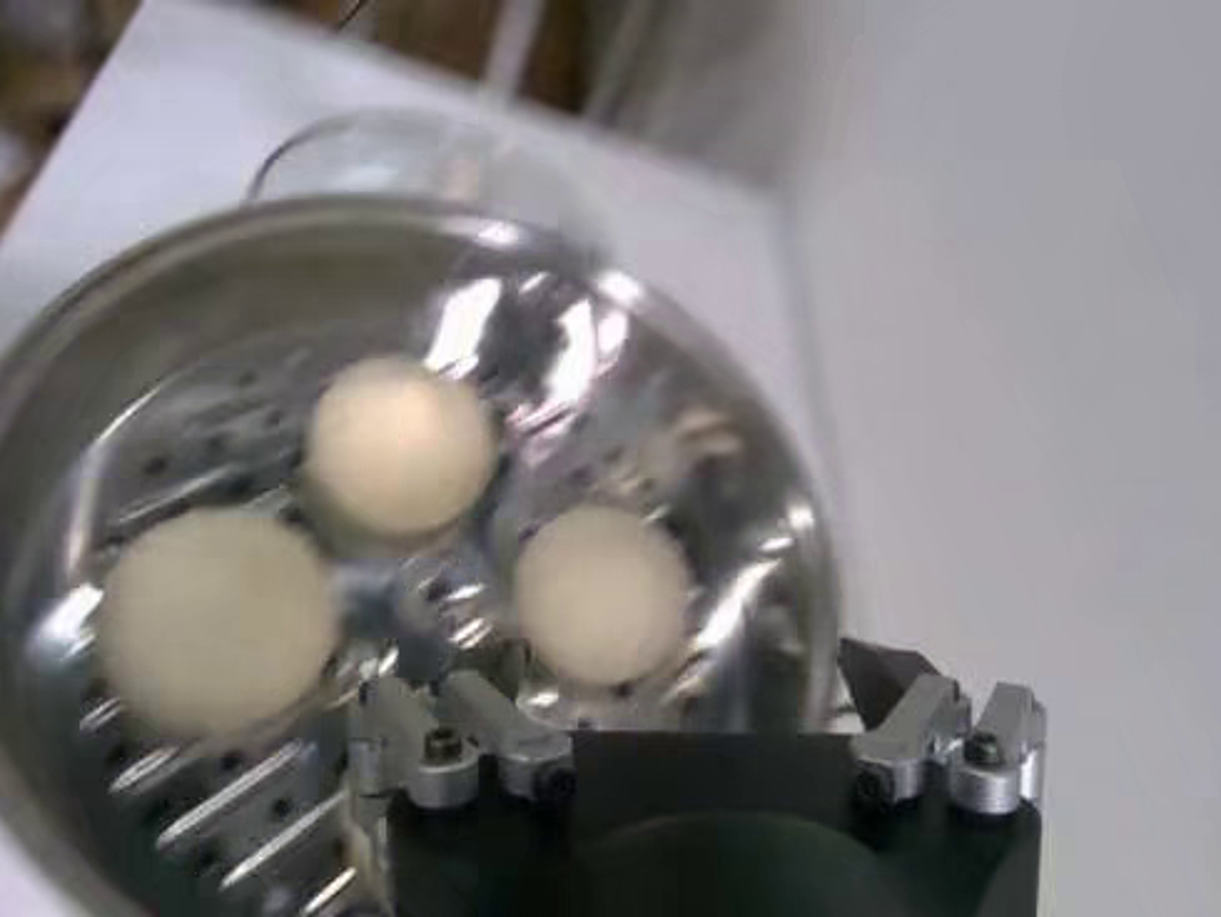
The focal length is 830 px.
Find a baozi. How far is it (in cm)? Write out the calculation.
Location: (399, 444)
Endpoints: (315, 414), (483, 490)
Size in the image = √((483 - 315)² + (490 - 414)²) = 184 px
Actual size ≈ 7.4 cm
Depth = focal length · actual size / size in the image = 830 · 7.4 / 184 = 33.4 cm
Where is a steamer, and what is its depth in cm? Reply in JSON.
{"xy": [16, 477], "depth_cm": 25.6}
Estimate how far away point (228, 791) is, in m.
0.273
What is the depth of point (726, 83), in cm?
112.3
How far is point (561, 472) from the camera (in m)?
0.395
